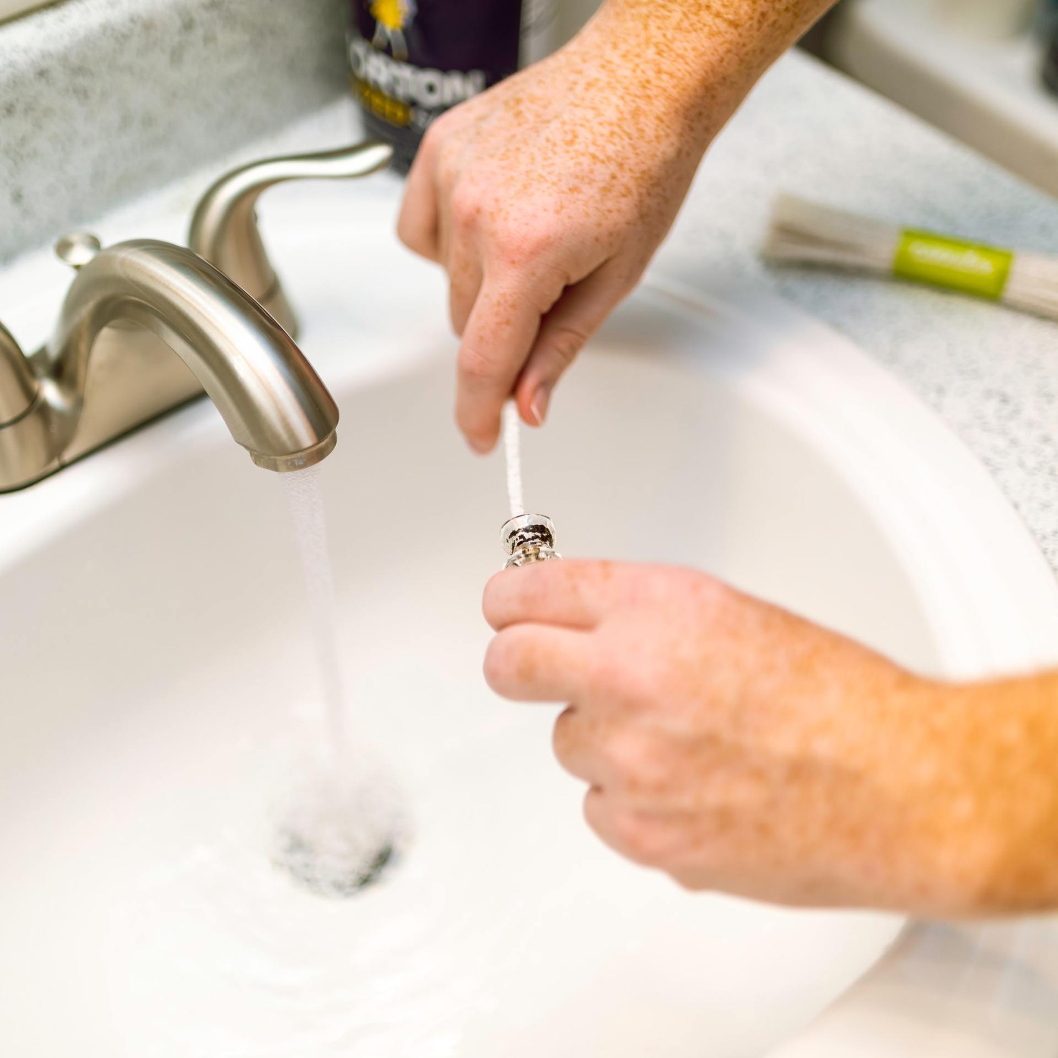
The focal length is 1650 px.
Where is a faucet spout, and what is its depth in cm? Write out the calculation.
Position in the image: (203, 343)
Edges: (79, 273), (334, 430)
Size in the image = √((334 - 79)² + (430 - 273)²) = 299 px
True size ≈ 9.5 cm
Depth = focal length · true size / size in the image = 1650 · 9.5 / 299 = 52.4 cm
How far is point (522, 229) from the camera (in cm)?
57.2
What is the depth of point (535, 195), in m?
0.576
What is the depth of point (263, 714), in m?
0.695
